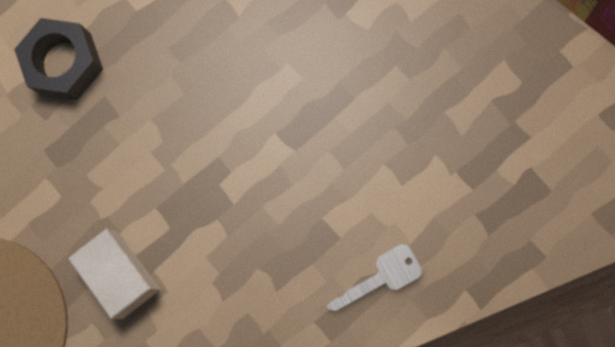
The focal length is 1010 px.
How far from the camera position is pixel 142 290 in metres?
0.521

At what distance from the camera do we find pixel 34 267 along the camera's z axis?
54.8 cm

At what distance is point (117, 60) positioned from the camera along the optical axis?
1.848ft

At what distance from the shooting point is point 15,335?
0.544 m

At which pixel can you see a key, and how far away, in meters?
(387, 273), 0.531 meters

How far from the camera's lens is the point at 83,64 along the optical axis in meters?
0.543

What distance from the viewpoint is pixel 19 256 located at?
0.549m

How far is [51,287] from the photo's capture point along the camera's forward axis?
546mm

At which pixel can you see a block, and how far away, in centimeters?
(113, 273), 52.4 centimeters

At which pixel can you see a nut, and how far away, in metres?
[43, 44], 0.556 metres

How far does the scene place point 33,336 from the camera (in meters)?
0.543
